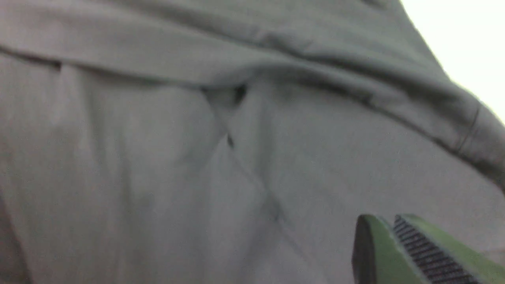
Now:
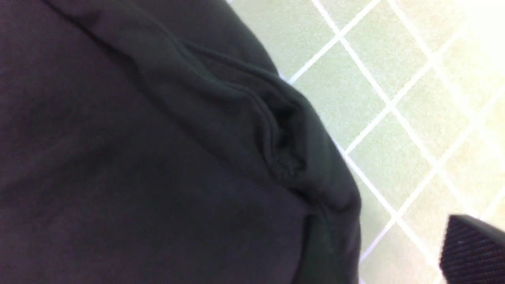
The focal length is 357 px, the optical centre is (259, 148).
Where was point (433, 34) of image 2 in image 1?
out of view
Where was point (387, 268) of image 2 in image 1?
[430, 22]
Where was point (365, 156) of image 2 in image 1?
out of view
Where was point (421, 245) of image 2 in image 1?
[446, 12]
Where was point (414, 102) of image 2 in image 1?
out of view
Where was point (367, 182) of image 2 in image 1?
out of view
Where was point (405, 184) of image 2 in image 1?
out of view
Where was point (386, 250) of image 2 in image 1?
[427, 13]
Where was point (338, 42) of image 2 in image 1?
out of view
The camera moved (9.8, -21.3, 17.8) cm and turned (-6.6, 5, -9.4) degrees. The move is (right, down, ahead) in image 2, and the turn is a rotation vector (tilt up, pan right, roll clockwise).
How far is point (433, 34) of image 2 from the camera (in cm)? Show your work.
Same point in image 1: out of view, so can't triangulate
Depth ≈ 20.5 cm
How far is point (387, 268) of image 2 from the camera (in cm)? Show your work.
Same point in image 1: (430, 22)
Lens distortion: small
Without the rotation = (430, 22) rotated by (6.6, -5, 9.4) degrees = (421, 8)
Shift in y = 8 − 268 = -260 px
Pixels from centre = 8 − 148 = -140 px
Depth = (focal length × move down − pixels from centre × move ahead) / shift = (357 × (-21.3) − (-140) × 17.8) / (-260) = (-7604.1 − (-2492)) / (-260) = -5112.1 / (-260) = 19.7 cm
